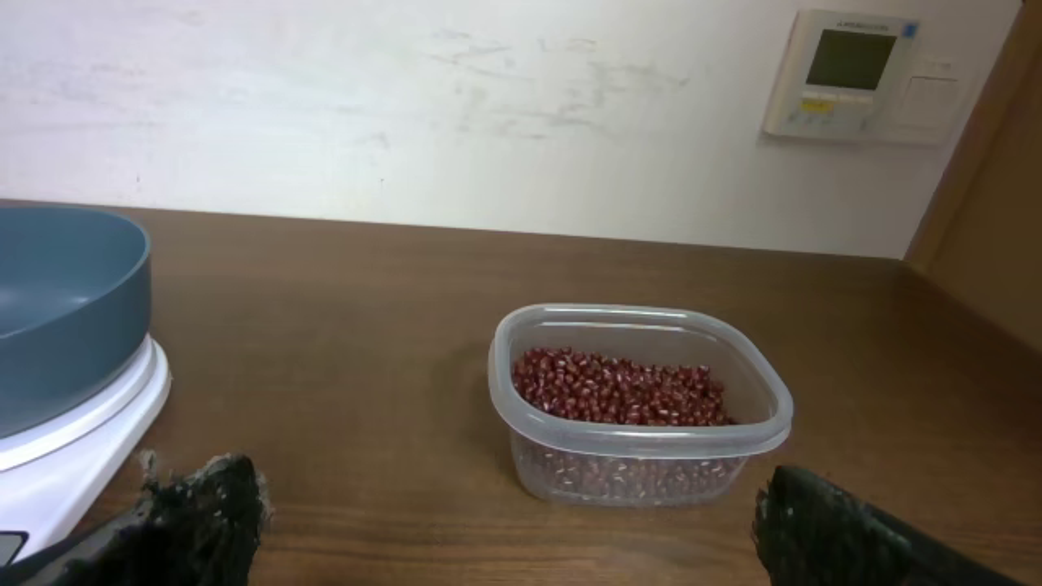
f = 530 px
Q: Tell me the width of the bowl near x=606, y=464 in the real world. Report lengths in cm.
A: 15.5
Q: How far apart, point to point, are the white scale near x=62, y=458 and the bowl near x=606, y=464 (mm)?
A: 273
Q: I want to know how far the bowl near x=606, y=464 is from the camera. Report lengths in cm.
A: 26.5
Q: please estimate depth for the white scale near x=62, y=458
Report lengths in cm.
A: 26.3
